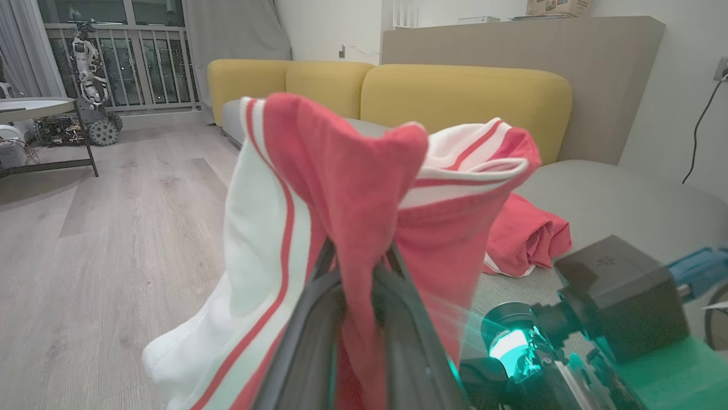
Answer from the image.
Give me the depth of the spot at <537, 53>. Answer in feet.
Roughly 4 feet
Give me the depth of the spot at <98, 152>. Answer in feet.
Roughly 7 feet
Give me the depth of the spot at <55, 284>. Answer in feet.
Roughly 3 feet
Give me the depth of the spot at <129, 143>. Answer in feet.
Roughly 8 feet
